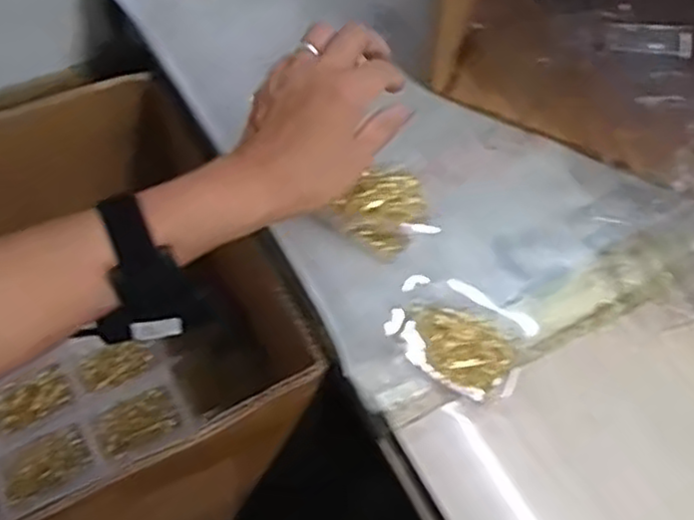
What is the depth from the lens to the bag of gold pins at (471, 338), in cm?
47.4
